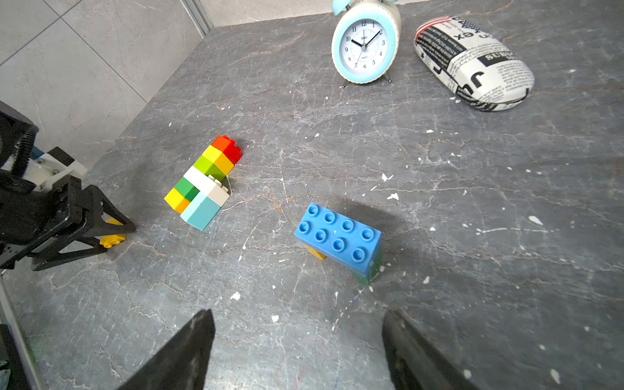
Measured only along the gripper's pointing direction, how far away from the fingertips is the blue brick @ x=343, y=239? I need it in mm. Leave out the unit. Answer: 75
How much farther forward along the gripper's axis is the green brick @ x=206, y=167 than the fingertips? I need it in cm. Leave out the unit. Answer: 22.0
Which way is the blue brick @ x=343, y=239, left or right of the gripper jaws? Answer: right
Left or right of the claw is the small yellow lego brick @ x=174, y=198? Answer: left
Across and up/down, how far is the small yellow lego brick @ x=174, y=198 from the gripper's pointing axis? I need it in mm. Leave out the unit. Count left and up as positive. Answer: (+170, -46)
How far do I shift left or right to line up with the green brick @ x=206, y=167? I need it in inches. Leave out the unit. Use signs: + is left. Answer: +5.1
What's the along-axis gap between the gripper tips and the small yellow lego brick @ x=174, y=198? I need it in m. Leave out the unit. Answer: 0.195
